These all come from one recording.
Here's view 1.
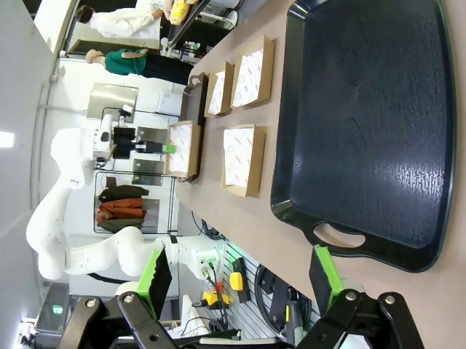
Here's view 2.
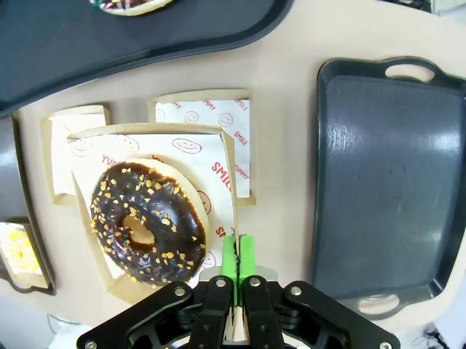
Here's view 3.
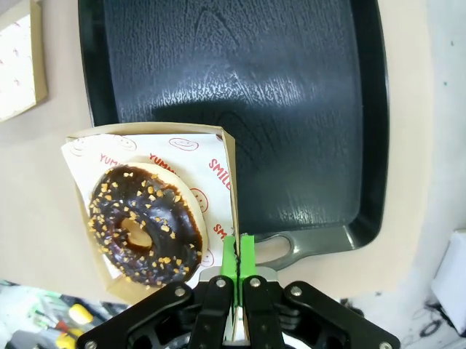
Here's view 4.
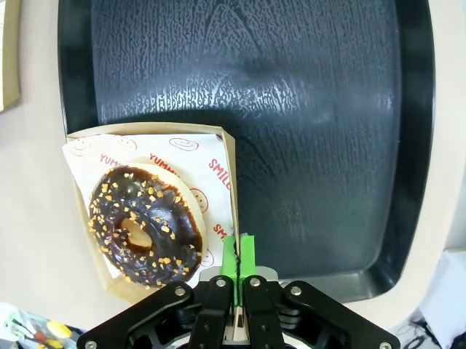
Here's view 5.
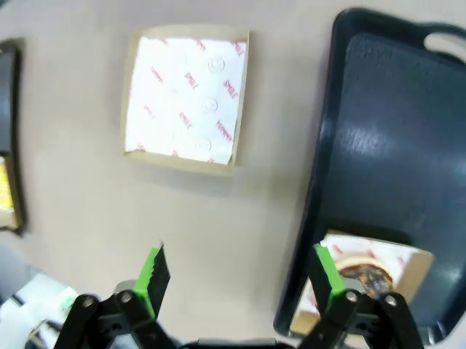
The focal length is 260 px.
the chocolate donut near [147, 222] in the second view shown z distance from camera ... 14.2 cm
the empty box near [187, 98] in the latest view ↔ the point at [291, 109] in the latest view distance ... 11.1 cm
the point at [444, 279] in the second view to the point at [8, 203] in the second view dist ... 86.6 cm
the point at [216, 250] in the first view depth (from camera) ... 101.5 cm
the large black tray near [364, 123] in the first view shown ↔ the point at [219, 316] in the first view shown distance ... 89.2 cm
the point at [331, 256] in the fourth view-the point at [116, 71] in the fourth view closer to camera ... the point at [116, 71] in the fourth view
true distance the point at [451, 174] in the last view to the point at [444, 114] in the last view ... 6.6 cm
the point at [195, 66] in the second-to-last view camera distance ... 17.9 cm
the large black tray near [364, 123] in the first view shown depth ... 29.4 cm
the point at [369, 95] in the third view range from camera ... 22.3 cm
